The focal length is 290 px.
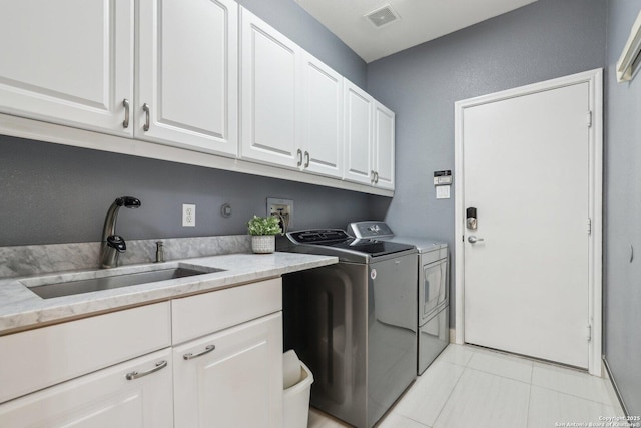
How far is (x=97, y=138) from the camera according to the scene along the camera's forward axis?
1.02 metres

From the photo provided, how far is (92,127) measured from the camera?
0.99 metres

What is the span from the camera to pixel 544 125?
7.48 ft

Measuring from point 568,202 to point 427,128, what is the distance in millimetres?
1274

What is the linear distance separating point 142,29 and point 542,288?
9.69 feet

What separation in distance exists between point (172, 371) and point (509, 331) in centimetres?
256

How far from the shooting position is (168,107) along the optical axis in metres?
1.18

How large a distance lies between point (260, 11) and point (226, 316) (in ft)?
6.48

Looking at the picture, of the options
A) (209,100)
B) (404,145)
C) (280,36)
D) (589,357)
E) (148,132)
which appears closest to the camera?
(148,132)

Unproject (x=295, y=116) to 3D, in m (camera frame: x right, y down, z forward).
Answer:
(-0.15, -0.58, 1.76)

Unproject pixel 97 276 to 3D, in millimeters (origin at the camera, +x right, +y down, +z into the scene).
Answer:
(-861, 240, 1137)

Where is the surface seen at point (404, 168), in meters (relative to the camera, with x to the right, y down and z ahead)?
(0.84, -0.45, 2.94)

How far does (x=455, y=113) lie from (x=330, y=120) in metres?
1.33

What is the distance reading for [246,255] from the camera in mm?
1651

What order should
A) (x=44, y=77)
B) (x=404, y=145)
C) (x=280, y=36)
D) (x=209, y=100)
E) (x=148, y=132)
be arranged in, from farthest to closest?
(x=404, y=145) → (x=280, y=36) → (x=209, y=100) → (x=148, y=132) → (x=44, y=77)

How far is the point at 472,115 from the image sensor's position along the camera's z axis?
2.58 metres

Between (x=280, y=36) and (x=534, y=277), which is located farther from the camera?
(x=534, y=277)

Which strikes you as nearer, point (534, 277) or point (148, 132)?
point (148, 132)

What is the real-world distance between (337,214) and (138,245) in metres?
1.69

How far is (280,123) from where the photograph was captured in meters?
1.66

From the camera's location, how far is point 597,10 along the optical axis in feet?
6.90

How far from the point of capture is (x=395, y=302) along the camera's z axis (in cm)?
178

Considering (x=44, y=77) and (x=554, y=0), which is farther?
(x=554, y=0)
